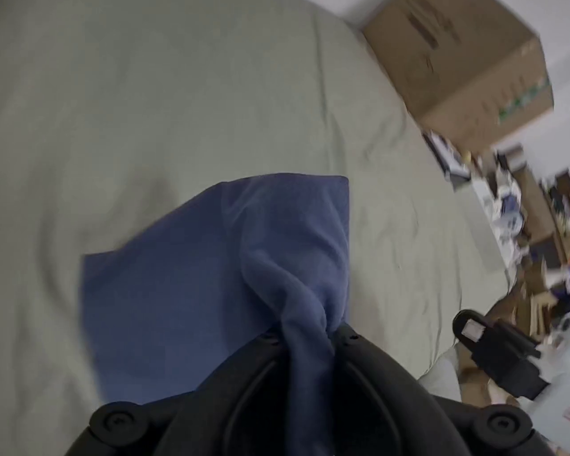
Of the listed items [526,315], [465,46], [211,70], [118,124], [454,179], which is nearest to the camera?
[118,124]

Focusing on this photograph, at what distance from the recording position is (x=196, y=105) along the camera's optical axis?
0.30m

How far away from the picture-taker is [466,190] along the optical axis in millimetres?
586

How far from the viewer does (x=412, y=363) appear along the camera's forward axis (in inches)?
12.37

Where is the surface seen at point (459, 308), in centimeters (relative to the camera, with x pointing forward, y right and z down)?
(42.5, 35.8, 17.6)

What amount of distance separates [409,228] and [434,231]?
0.340 feet

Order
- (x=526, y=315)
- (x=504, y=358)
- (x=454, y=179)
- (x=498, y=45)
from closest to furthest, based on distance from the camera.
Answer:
(x=504, y=358), (x=498, y=45), (x=454, y=179), (x=526, y=315)

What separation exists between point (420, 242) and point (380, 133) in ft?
0.85

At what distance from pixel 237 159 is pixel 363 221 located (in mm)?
205

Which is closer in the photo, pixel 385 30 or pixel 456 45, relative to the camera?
pixel 456 45

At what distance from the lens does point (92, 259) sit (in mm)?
182

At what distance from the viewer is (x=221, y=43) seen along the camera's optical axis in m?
0.37

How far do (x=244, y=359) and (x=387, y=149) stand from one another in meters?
0.53

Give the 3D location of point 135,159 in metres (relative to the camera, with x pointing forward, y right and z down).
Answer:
(0.235, -0.161, -0.069)

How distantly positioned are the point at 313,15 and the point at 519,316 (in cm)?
164.2

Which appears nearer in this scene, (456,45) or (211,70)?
(211,70)

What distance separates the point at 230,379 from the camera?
6.6cm

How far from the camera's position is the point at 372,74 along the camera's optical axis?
0.66 m

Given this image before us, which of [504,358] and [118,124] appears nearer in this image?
[504,358]

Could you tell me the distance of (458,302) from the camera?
0.43 meters

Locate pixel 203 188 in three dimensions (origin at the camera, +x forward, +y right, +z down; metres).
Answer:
(0.264, -0.089, -0.042)

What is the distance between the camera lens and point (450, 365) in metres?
0.35

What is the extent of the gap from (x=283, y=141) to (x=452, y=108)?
64.8 centimetres
